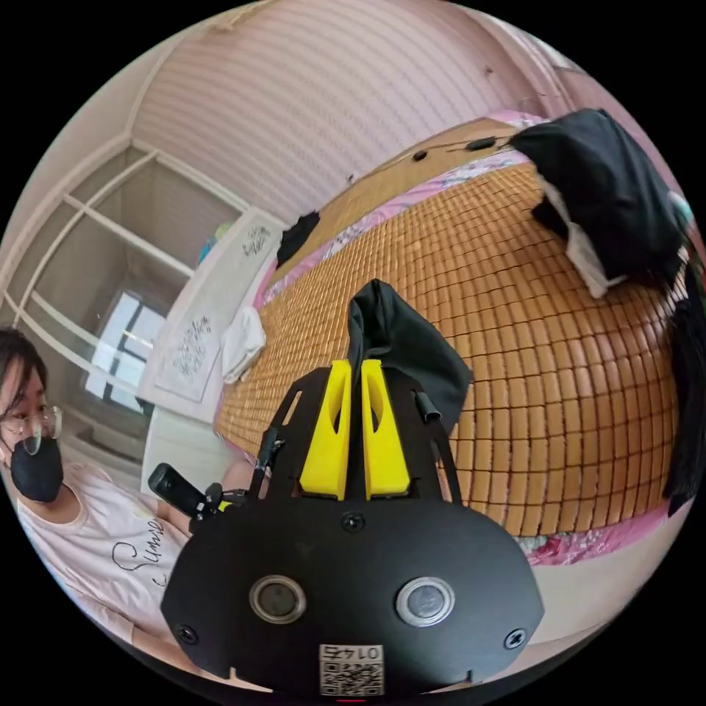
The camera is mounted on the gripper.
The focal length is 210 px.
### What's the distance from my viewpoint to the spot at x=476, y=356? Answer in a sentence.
The spot at x=476, y=356 lies at roughly 27.0 centimeters from the camera.

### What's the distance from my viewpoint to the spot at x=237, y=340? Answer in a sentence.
The spot at x=237, y=340 lies at roughly 86.9 centimeters from the camera.

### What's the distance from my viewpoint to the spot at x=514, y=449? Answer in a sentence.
The spot at x=514, y=449 lies at roughly 18.7 centimeters from the camera.

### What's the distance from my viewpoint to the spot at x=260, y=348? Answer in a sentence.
The spot at x=260, y=348 lies at roughly 83.8 centimeters from the camera.

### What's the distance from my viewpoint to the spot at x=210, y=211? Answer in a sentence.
The spot at x=210, y=211 lies at roughly 147.1 centimeters from the camera.

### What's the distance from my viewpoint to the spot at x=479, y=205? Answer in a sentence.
The spot at x=479, y=205 lies at roughly 36.7 centimeters from the camera.

